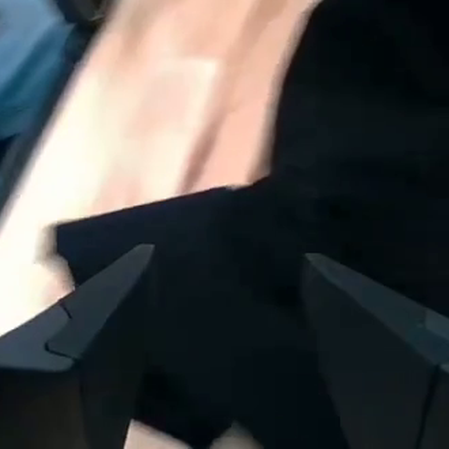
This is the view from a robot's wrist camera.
In which direction and by how much should the end effector translate sideways to align with the black garment at (442, 181)?
10.5 cm to the right.
How much distance separates the camera from the black garment at (442, 181)?
19.7 cm.
